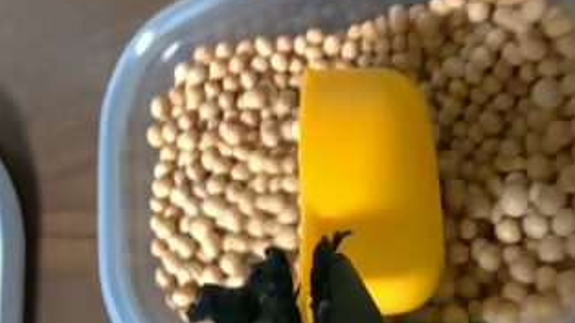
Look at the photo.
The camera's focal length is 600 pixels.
What is the distance between the camera and the soybeans @ (511, 136) in cm? Roughly is fine.
Answer:
15 centimeters
is pixel (419, 233) behind pixel (487, 278) depth-wise
Yes or no?
Answer:
no
I'd like the distance from the camera to the yellow scoop @ (370, 182). Answer in cm. Roughly is fine.
Answer:
13 centimeters
Of pixel (491, 256) and pixel (111, 239), which one is farther from the camera?
Answer:
pixel (111, 239)
How far back from the lens is pixel (537, 281) in cm? Roughly is fine.
Answer:
14 centimeters
For this image, determine the depth of pixel (94, 309). Answer in cm. Roughly is fine.
Answer:
31 centimeters
How far away from the viewer does pixel (138, 105) sit in cm? Roughly is fine.
Answer:
20 centimeters
From the yellow scoop @ (370, 182), how far is pixel (138, 105) in cm? Roughly is fine.
Answer:
10 centimeters
